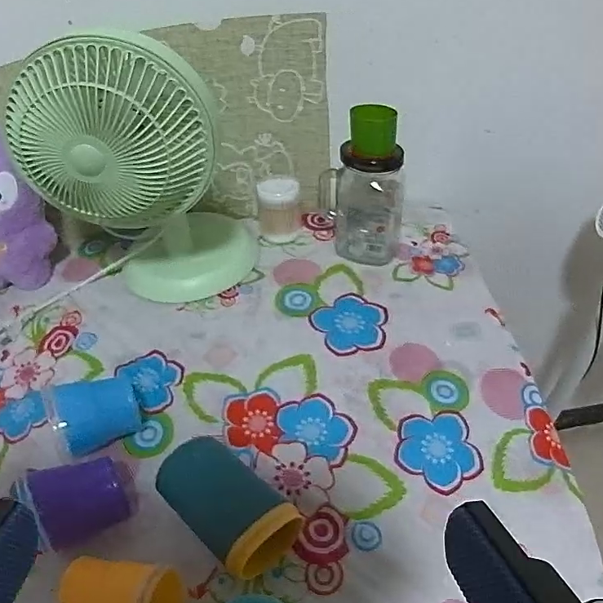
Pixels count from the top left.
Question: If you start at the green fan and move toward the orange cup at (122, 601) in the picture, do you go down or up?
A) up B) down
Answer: B)

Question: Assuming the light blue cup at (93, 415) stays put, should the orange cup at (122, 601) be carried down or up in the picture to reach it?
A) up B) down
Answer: A)

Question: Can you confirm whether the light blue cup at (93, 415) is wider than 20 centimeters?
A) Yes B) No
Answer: B)

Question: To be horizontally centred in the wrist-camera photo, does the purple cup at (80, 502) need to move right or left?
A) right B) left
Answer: A)

